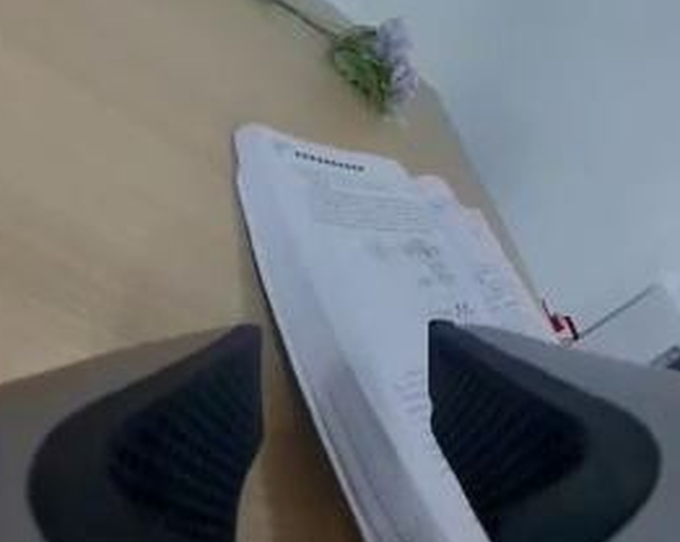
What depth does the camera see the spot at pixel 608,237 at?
1.292 m
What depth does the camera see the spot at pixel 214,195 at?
0.201 m
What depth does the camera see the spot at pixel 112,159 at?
0.165 m
